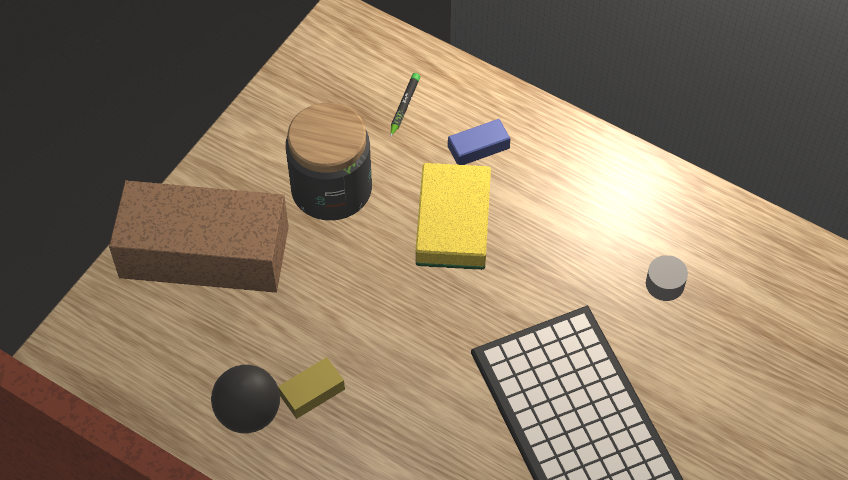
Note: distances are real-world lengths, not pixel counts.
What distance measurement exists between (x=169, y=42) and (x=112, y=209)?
37.4cm

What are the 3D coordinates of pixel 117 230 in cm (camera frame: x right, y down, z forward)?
(-31.0, -1.0, 163.1)

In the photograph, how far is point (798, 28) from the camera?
6.347 ft

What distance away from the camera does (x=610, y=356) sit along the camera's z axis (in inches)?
63.38

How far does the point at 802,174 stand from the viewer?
2.140 meters

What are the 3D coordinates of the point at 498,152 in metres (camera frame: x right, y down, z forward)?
(0.081, -0.095, 1.756)

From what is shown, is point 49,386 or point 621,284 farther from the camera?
point 621,284

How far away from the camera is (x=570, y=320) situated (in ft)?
5.345

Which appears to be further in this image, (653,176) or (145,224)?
(653,176)

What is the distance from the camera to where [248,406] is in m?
1.532

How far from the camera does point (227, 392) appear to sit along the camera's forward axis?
1.535 m

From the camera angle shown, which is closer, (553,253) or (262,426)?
(262,426)

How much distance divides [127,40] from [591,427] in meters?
1.678

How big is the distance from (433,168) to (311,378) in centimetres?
27.3

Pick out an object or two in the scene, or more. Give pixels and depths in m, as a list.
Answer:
- box [200, 236]: 1.627 m
- jar [329, 161]: 1.626 m

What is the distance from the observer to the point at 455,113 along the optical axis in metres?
1.786

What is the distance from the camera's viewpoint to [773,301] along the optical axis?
1.659 m

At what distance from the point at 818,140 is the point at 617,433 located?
67.5 cm
